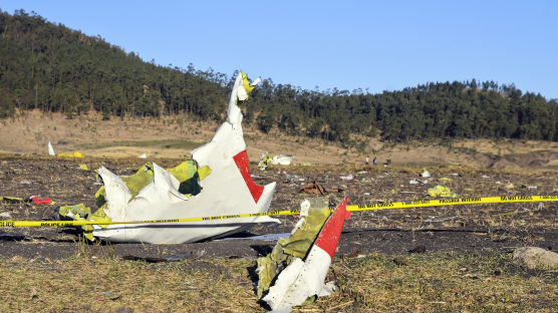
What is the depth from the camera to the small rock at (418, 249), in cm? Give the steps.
Opposite edges: (408, 249), (426, 249)
Actual span across the view ≈ 19.8 cm
Span in pixels = 426 - 408 = 18 px
Focal length ≈ 500 px
Depth = focal length × actual span / span in pixels = 500 × 19.8 / 18 = 550.0 cm
